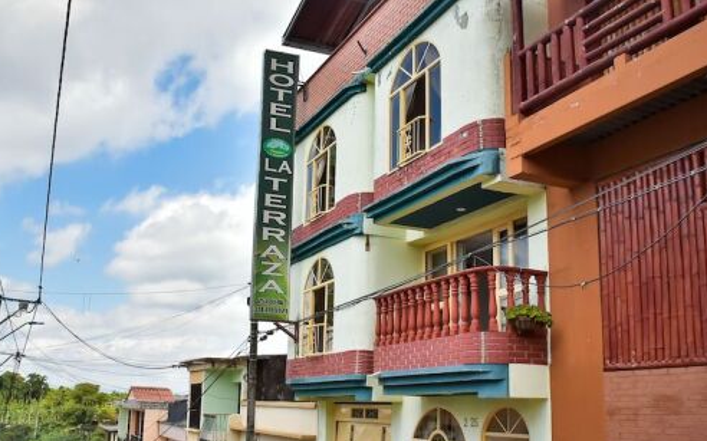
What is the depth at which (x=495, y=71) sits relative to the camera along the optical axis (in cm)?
1039

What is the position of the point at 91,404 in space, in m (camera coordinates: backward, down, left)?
(-68.42, 17.16, 24.47)

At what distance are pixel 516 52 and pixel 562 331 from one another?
11.7ft

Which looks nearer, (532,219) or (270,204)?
(532,219)

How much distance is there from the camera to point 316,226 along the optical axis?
15830 mm

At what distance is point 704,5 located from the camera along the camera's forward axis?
22.4 ft

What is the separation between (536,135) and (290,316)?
9062 millimetres

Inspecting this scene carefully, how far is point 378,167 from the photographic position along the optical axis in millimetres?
13207

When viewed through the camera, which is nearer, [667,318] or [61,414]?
[667,318]

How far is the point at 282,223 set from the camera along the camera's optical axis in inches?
641

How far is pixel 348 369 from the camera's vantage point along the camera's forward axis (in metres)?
13.5

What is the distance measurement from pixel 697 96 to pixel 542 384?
3.91m

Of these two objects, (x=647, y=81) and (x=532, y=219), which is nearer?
(x=647, y=81)

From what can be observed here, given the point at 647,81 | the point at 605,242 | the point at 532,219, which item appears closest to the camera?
the point at 647,81

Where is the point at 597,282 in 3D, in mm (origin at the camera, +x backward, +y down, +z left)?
(-8737, 728, -2866)

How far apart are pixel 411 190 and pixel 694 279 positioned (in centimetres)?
485

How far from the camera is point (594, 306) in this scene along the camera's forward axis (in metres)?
8.74

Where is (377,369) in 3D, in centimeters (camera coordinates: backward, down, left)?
(-1215, 246, -39)

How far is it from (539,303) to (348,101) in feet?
22.9

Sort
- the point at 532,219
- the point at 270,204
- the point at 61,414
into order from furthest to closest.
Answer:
the point at 61,414 > the point at 270,204 > the point at 532,219

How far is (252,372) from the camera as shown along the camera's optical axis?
15.6 meters

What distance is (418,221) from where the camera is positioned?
41.0 ft

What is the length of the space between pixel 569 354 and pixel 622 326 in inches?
39.2
